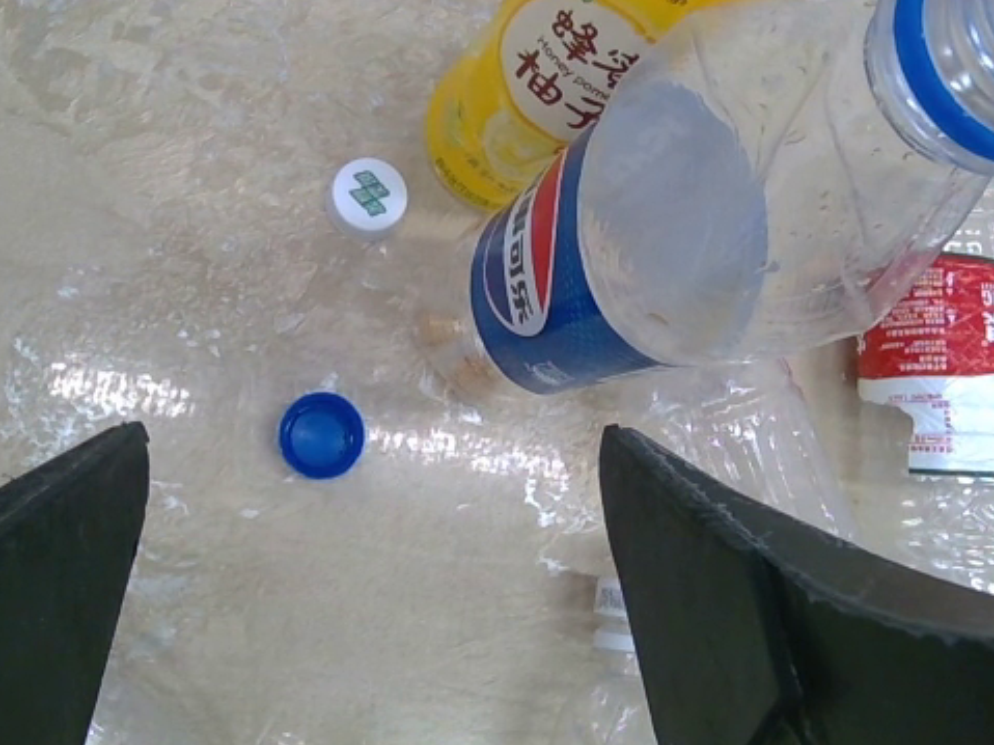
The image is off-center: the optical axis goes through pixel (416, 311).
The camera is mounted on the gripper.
What is the position of the blue label relative to the gripper's fingertip point, as x, y, z in centimetres with camera axes x forward, y left, z up?
(5.7, -4.0, 2.1)
